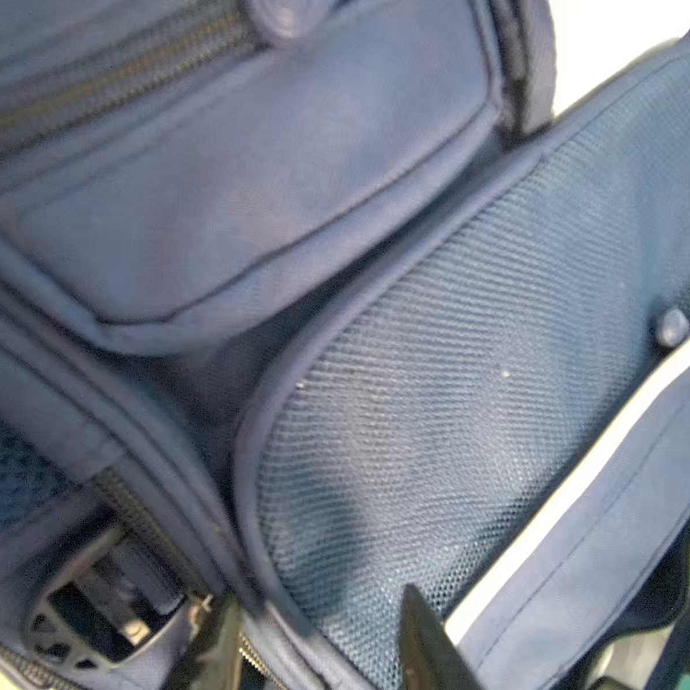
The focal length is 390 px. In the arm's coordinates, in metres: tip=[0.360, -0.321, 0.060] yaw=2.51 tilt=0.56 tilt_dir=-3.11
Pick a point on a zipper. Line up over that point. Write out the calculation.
Zipper: at (11, 118)
Spot straight below the gripper: (323, 577)
Gap right in the image ≈ -0.052 m
Gap up in the image ≈ 0.087 m
Image right, in the arm's axes = (cos(yaw), sin(yaw)) = (cos(2.51), sin(2.51)) = (-0.807, 0.590)
Image up, in the arm's axes = (-sin(yaw), cos(yaw)) = (-0.590, -0.807)
Move = gap right × image right + gap up × image up = -0.052 × (-0.807, 0.590) + 0.087 × (-0.590, -0.807) = (-0.009, -0.101) m
Goal = tip + move = (0.360, -0.321) + (-0.009, -0.101) = (0.351, -0.422) m
Distance to move = √((-0.009)² + (-0.101)²) = 0.101 m
Lined up before the move (within 0.02 m)? 0.101 ≥ 0.02, so no
